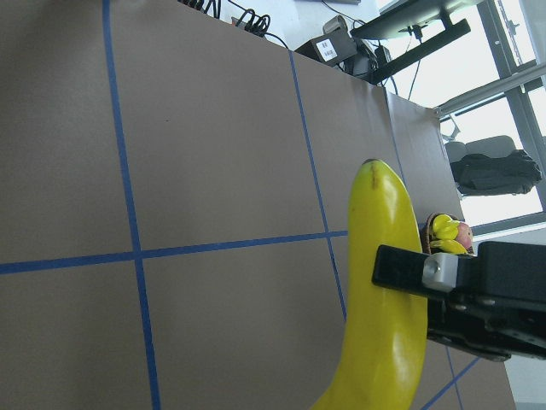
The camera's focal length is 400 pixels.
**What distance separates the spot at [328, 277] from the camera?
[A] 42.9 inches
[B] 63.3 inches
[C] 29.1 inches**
[C]

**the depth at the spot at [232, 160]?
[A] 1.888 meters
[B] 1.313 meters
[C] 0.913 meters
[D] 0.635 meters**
[D]

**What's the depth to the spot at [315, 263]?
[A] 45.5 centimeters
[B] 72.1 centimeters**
[B]

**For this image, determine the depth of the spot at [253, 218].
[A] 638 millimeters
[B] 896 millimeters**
[A]

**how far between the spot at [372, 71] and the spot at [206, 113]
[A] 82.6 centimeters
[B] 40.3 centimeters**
[A]

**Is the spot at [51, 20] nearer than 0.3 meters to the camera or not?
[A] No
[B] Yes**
[A]

